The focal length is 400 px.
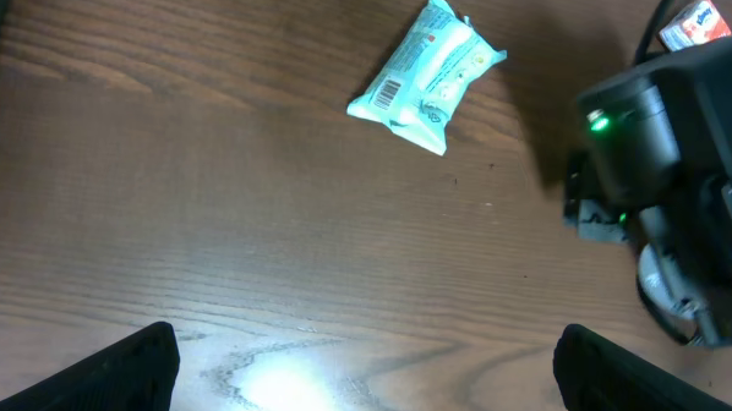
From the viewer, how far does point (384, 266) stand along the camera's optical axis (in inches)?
13.39

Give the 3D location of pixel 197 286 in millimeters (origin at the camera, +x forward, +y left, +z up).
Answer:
(308, 131, -63)

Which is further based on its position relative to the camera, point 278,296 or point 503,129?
point 503,129

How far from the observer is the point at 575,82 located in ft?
1.25

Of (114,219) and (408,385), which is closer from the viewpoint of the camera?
(114,219)

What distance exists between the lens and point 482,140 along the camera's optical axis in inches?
14.19

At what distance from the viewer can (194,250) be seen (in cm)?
30.8

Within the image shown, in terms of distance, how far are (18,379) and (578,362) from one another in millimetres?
366

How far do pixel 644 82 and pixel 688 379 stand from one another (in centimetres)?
39.6

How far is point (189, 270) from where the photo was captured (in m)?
0.31

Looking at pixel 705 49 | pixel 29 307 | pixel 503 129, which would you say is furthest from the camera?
pixel 503 129

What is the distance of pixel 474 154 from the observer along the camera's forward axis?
0.36m

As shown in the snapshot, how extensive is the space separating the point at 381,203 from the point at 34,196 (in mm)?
259

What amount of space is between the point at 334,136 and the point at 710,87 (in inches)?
9.43

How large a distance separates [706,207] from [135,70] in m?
0.36

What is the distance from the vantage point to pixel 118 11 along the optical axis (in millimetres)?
297

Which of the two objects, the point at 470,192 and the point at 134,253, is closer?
the point at 134,253

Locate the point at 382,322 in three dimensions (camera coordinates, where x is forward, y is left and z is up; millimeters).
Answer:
(339, -14, -100)

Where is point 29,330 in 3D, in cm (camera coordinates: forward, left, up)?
(28.3, 24.3, -9.1)

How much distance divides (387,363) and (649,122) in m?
0.26

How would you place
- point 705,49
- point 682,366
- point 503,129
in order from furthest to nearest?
point 682,366, point 503,129, point 705,49

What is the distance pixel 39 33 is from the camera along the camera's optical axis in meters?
0.29

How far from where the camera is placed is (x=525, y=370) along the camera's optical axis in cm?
36.8
